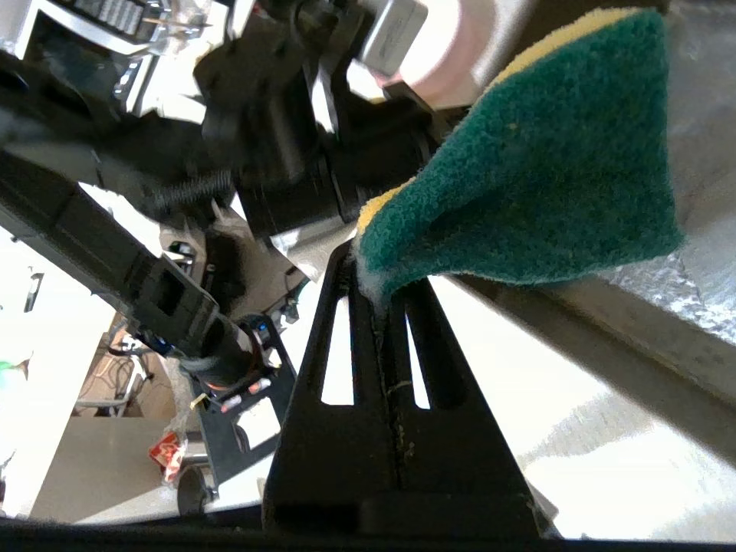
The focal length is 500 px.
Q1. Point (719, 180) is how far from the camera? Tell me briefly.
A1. 54.4 cm, roughly.

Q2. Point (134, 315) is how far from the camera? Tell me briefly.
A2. 48.4 cm, roughly.

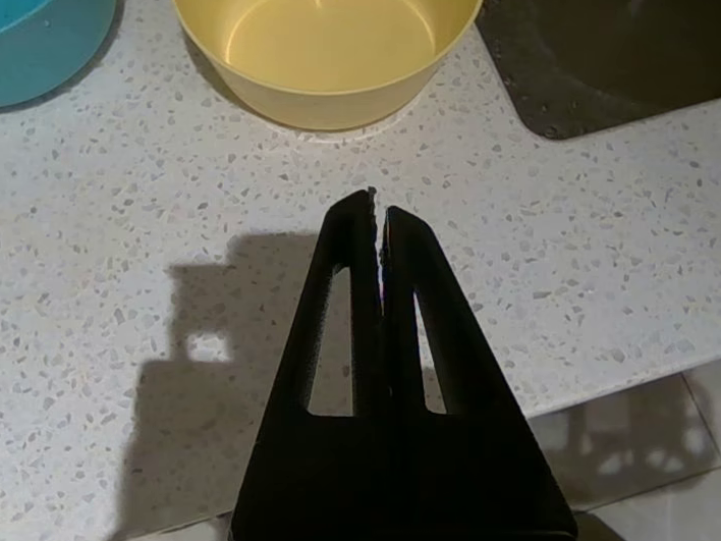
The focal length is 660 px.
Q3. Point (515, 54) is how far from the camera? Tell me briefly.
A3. 30.3 cm, roughly.

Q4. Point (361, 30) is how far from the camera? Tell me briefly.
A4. 30.1 cm, roughly.

